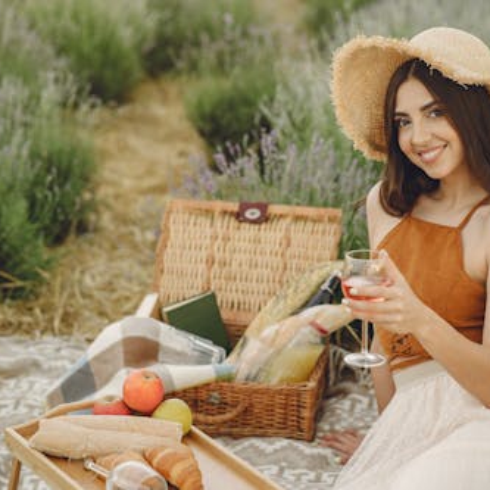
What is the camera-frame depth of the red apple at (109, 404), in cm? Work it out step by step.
Opposite edges: (91, 409), (129, 409)
Real span parallel to the image plane ≈ 11.6 cm
Span in pixels = 129 − 91 = 38 px
Focal length ≈ 870 px
Depth = focal length × real span / span in pixels = 870 × 11.6 / 38 = 265.6 cm
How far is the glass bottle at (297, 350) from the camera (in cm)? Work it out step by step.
Opposite edges: (316, 323), (265, 384)
Real span parallel to the image plane ≈ 29.0 cm
Span in pixels = √((316 − 265)² + (384 − 323)²) = 80 px
Depth = focal length × real span / span in pixels = 870 × 29.0 / 80 = 315.4 cm
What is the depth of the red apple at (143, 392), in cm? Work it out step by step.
Opposite edges: (143, 369), (143, 414)
Real span parallel to the image plane ≈ 13.9 cm
Span in pixels = 414 − 369 = 45 px
Depth = focal length × real span / span in pixels = 870 × 13.9 / 45 = 268.7 cm
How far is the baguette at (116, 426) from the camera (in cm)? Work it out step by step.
Opposite edges: (51, 418), (183, 434)
Real span parallel to the image plane ≈ 37.3 cm
Span in pixels = √((183 − 51)² + (434 − 418)²) = 133 px
Depth = focal length × real span / span in pixels = 870 × 37.3 / 133 = 244.0 cm
